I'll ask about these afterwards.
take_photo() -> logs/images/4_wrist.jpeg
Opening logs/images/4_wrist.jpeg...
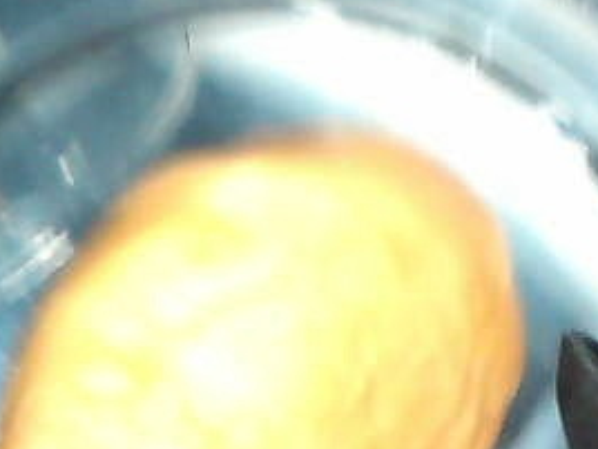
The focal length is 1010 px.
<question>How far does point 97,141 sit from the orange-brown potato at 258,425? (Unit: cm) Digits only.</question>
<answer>8.7</answer>
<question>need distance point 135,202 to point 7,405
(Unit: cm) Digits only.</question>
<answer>2.2</answer>
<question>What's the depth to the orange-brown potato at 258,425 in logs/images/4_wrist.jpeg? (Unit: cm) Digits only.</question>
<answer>8.9</answer>
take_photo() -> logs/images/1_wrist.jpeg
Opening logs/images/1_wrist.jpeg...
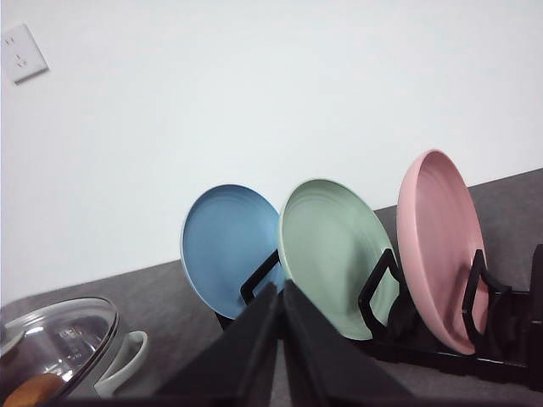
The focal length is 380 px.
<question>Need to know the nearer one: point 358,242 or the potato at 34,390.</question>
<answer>potato at 34,390</answer>
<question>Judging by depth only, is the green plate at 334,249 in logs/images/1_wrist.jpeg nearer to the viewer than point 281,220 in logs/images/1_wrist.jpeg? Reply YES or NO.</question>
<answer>NO</answer>
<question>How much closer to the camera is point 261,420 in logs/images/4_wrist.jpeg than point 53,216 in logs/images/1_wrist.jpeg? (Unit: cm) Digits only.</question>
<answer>81.9</answer>
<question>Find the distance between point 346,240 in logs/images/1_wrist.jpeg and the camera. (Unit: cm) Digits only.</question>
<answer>51.2</answer>
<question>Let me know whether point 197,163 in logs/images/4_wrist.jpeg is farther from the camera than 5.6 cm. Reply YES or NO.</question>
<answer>YES</answer>
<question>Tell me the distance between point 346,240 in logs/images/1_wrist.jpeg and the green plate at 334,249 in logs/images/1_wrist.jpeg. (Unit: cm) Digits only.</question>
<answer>2.9</answer>
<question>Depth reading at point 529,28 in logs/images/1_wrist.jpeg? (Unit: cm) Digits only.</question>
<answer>62.5</answer>
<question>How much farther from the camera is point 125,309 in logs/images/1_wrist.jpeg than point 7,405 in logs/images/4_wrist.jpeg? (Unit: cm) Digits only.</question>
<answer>65.6</answer>
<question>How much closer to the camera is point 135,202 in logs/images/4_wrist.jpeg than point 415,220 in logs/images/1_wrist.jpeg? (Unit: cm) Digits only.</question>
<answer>22.5</answer>
